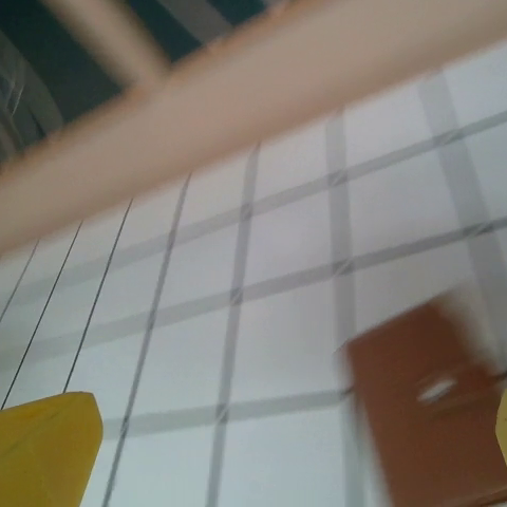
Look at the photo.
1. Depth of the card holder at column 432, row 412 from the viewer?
About 8.6 inches.
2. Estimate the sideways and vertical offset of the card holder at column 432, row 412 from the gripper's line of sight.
Right by 2.9 inches, down by 3.9 inches.
